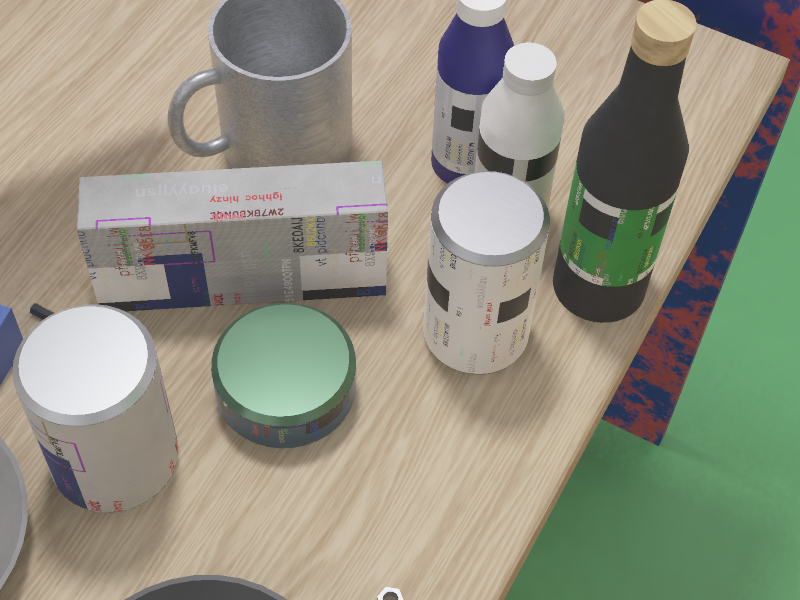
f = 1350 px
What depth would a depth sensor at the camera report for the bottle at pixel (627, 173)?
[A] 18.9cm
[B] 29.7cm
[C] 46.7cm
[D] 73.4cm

D

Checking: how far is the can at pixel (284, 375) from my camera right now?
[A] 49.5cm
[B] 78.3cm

B

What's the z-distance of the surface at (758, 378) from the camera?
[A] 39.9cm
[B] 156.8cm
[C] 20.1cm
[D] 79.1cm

B

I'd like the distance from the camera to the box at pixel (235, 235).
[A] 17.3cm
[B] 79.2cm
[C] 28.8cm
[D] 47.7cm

B

